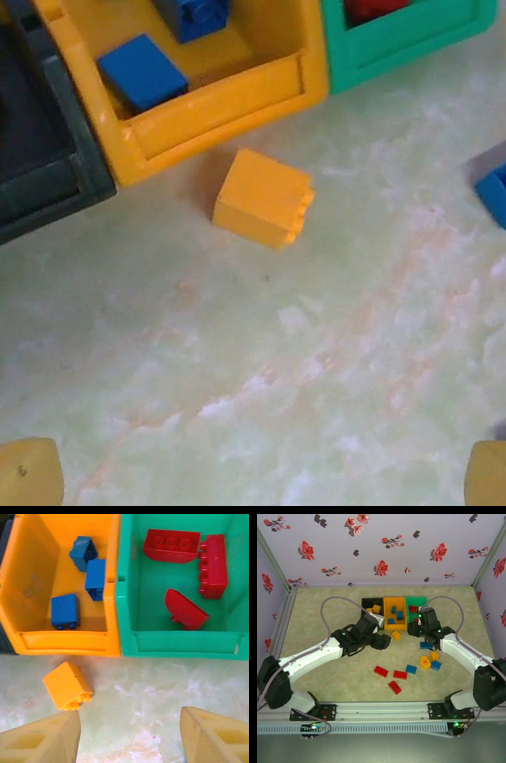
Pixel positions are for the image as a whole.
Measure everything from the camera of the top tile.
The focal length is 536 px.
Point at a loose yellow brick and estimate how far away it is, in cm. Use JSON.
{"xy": [264, 196], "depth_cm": 25.6}
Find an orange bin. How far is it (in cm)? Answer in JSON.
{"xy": [215, 99], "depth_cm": 25.3}
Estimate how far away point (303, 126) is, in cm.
30.8
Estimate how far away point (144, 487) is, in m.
0.240
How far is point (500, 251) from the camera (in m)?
0.305
